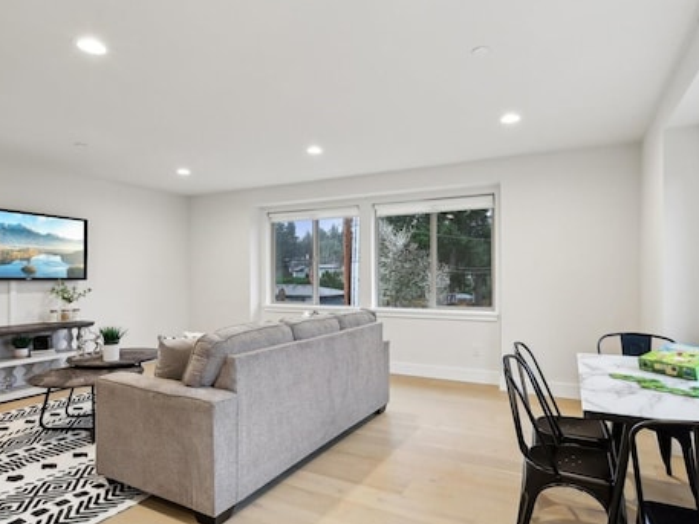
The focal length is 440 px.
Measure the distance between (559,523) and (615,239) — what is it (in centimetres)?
297

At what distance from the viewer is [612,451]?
1.99 meters

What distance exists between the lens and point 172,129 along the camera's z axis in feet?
12.1

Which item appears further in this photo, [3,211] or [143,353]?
[3,211]

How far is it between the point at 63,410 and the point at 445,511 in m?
3.39

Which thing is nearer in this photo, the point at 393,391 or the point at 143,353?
the point at 143,353

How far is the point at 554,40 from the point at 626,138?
7.12 feet

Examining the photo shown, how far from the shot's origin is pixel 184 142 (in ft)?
13.3

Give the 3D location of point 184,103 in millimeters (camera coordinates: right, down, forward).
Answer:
(-1175, -1123, 3142)

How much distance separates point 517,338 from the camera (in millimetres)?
4594

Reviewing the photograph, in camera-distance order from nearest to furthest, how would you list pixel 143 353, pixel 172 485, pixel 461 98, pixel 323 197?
pixel 172 485
pixel 461 98
pixel 143 353
pixel 323 197

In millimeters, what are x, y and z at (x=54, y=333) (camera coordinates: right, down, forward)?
(-3237, 793, 4740)

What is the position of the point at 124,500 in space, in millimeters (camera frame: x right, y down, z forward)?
(-1189, 1263, 2270)

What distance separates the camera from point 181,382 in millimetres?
2320

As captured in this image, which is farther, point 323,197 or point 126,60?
point 323,197

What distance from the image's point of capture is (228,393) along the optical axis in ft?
7.06

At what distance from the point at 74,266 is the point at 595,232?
5604 millimetres

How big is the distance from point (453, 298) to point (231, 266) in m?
3.18

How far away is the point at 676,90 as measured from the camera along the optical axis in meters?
2.70

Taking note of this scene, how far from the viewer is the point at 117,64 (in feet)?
8.42

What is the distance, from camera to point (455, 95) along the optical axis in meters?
3.05

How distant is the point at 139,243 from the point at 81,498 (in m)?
4.22

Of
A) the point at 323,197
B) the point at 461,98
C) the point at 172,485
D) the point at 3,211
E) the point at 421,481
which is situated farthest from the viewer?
the point at 323,197
